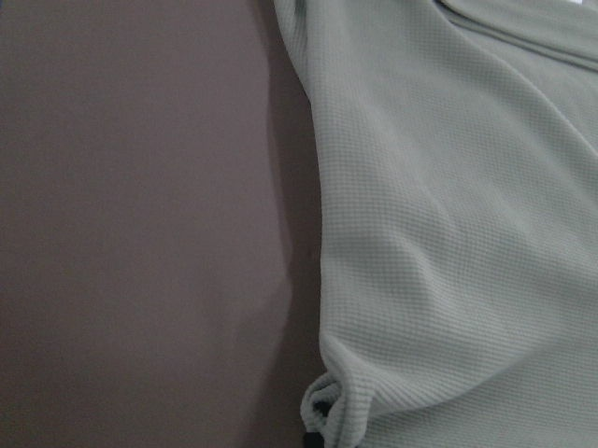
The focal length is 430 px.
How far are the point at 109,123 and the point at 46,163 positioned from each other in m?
0.027

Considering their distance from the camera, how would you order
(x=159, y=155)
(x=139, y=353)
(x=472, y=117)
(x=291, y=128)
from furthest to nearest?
1. (x=472, y=117)
2. (x=291, y=128)
3. (x=159, y=155)
4. (x=139, y=353)

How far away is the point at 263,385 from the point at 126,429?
0.048 m

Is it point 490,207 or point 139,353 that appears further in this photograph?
point 490,207

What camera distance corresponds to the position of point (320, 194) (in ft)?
0.619

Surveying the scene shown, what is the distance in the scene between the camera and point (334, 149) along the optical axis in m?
0.188

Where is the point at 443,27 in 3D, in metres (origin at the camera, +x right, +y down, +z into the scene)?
(0.077, -0.107, 0.232)

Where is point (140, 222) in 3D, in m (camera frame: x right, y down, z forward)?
(-0.059, -0.001, 0.162)

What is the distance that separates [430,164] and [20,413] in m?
0.189

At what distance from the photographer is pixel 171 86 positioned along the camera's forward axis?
0.592 feet

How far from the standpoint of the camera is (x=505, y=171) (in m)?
0.223

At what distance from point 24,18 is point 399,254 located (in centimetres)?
17.5

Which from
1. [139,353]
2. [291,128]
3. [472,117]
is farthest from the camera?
[472,117]

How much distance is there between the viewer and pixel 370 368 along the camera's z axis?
16.1 cm

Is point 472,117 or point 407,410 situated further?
point 472,117

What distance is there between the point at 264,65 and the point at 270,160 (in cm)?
4.6

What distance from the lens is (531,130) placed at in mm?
235

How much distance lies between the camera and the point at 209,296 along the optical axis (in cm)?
16.3

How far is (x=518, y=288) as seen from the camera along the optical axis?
203 millimetres

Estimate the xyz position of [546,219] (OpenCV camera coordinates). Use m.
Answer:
(0.126, -0.003, 0.222)

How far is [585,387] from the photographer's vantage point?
20.3cm

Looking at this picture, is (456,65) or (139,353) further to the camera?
(456,65)

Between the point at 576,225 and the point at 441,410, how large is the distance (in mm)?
127
